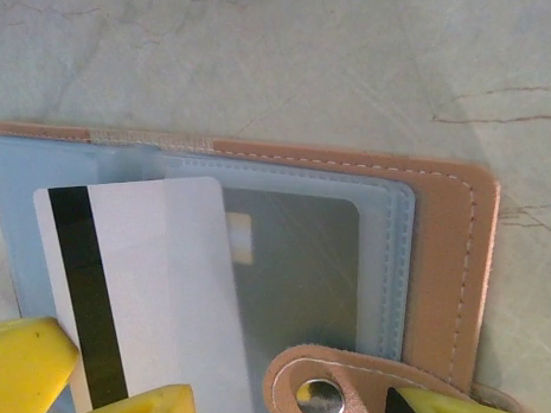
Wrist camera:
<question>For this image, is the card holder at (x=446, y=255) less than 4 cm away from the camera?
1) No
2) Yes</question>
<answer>1</answer>
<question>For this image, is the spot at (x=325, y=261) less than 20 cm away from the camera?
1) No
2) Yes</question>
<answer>2</answer>
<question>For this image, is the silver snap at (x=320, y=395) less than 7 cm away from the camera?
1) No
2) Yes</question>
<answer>1</answer>
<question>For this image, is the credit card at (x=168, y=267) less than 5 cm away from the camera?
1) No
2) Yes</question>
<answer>1</answer>
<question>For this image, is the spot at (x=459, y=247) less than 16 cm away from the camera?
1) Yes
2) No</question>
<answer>1</answer>
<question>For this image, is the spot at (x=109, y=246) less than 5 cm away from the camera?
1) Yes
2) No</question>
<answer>2</answer>
